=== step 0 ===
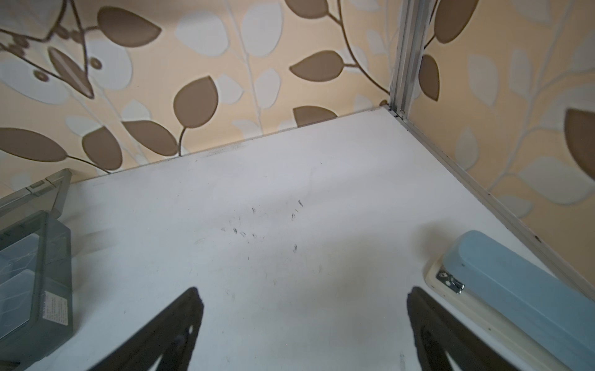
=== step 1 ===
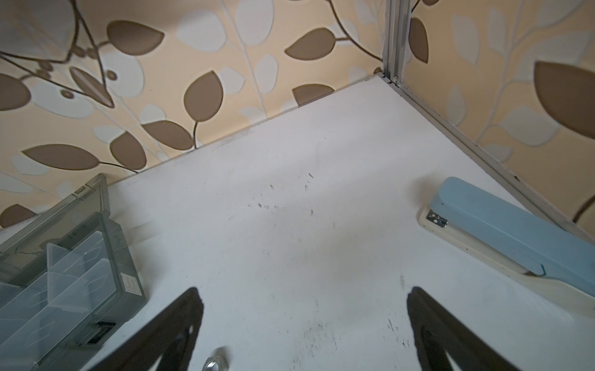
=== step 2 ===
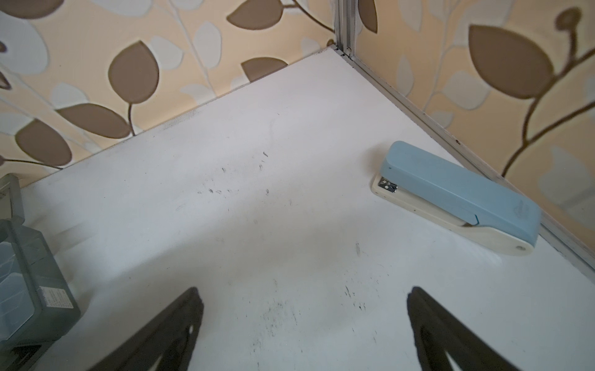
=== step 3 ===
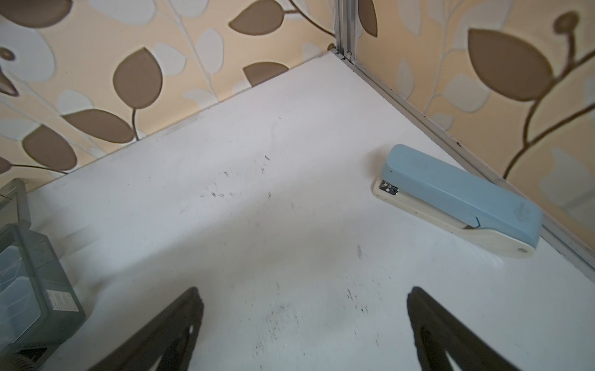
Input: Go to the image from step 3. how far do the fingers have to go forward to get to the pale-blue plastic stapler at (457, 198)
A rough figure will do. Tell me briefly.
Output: Around 0.11 m to go.
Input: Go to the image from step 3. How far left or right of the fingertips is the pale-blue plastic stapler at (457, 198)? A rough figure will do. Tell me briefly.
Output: 0.15 m to the right, more or less.
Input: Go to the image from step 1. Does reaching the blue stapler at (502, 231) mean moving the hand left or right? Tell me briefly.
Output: Going by the photo, right.
